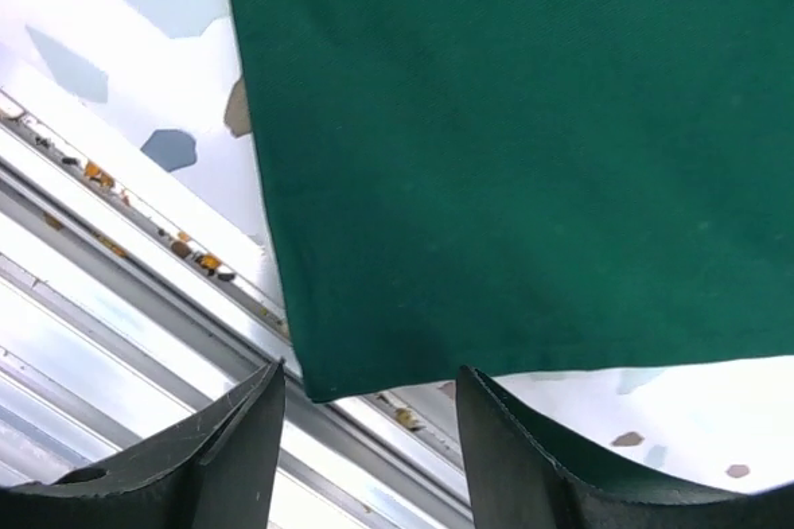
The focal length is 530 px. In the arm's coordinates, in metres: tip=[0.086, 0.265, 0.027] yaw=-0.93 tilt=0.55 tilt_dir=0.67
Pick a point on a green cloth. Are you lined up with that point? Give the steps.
Green cloth: at (520, 178)
Where the gripper would land: (370, 354)
Error right in the image ~ 0.041 m
Error up in the image ~ 0.055 m
Image right, in the arm's axes = (cos(yaw), sin(yaw)) = (cos(-0.93), sin(-0.93)) = (0.598, -0.802)
Image up, in the arm's axes = (-sin(yaw), cos(yaw)) = (0.802, 0.598)
Move = error right * image right + error up * image up = 0.041 * (0.598, -0.802) + 0.055 * (0.802, 0.598) = (0.069, 0.000) m
New position = tip + move = (0.086, 0.265) + (0.069, 0.000) = (0.155, 0.265) m
Length of the move = sqrt(0.069**2 + 0.000**2) = 0.069 m
Lined up (within 0.02 m)? 0.069 >= 0.02, so no
